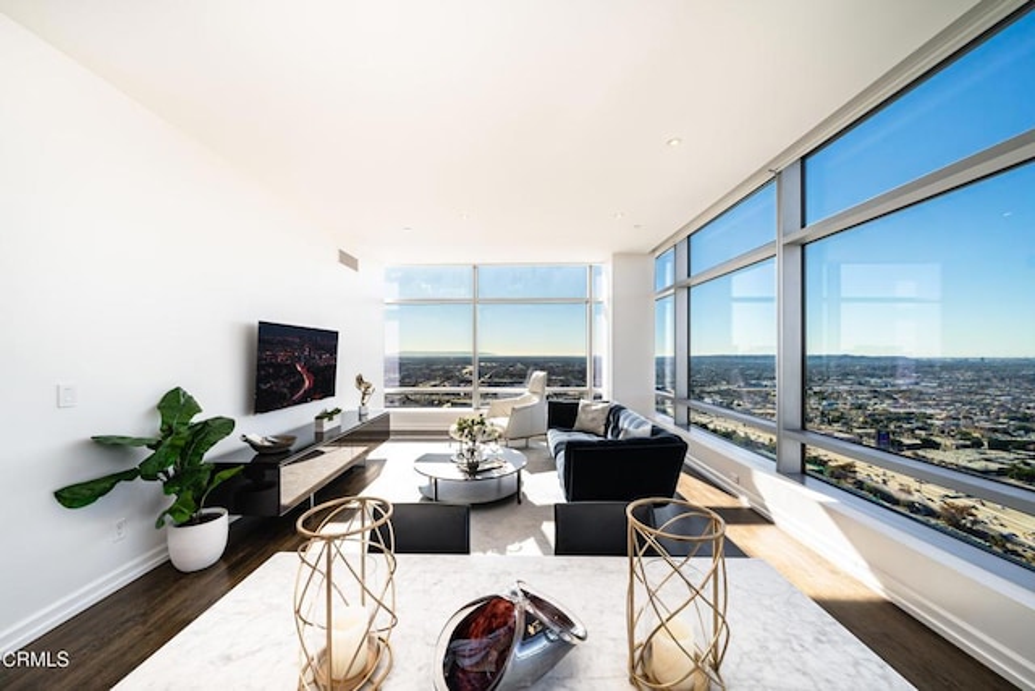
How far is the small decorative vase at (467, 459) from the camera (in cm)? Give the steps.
Edge pixels: (470, 441), (470, 474)
Actual size ≈ 30.1 cm
Apparent size = 474 − 441 = 33 px
Focal length ≈ 400 px
Distance = focal length × actual size ÷ apparent size = 400 × 30.1 ÷ 33 = 364.8 cm
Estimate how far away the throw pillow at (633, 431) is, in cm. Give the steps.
Edge pixels: (619, 434), (651, 429)
Actual size ≈ 29.2 cm
Apparent size = √((651 − 619)² + (434 − 429)²) = 32 px
Distance = focal length × actual size ÷ apparent size = 400 × 29.2 ÷ 32 = 365.0 cm
